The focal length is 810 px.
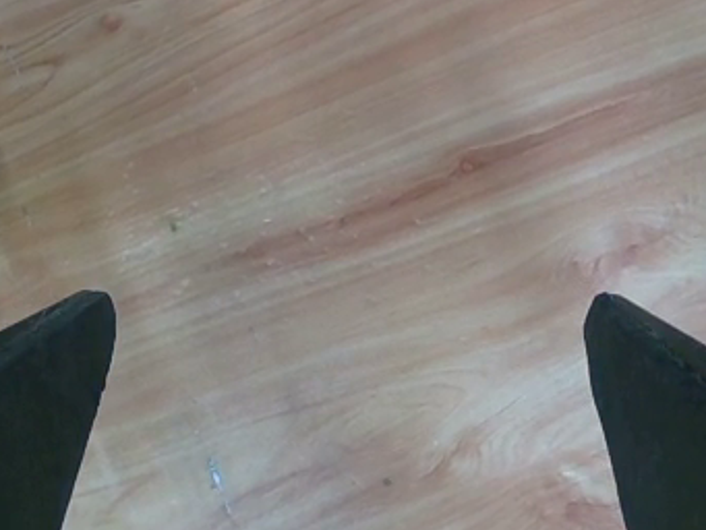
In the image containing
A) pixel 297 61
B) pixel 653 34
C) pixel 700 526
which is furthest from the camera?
pixel 297 61

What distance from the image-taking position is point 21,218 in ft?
1.144

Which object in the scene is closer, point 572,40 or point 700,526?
point 700,526

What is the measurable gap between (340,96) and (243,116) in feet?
0.135

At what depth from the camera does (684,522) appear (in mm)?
106

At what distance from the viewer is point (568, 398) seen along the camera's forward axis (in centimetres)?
31.8

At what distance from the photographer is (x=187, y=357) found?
34.2 centimetres

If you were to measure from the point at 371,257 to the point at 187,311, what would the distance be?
81mm

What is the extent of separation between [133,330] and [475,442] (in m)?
0.149

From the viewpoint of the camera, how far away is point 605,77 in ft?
1.001

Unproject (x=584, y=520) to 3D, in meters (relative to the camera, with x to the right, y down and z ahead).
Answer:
(0.092, 0.100, 0.321)

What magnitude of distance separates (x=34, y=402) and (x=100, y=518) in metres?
0.257

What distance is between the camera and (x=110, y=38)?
1.101 ft

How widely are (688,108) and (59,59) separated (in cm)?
25.8

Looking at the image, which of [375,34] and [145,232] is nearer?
[375,34]

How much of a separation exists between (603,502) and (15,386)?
0.263 m

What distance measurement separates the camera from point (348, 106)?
32.2cm

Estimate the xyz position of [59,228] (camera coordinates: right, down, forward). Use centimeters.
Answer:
(-12.5, -1.6, 34.6)

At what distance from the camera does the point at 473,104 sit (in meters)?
0.314

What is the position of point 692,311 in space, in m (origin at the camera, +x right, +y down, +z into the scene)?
(0.131, 0.018, 0.308)

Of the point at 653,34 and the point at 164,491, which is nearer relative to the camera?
the point at 653,34

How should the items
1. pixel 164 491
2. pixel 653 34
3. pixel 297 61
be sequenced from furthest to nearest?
pixel 164 491, pixel 297 61, pixel 653 34

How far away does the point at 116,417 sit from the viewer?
13.74 inches
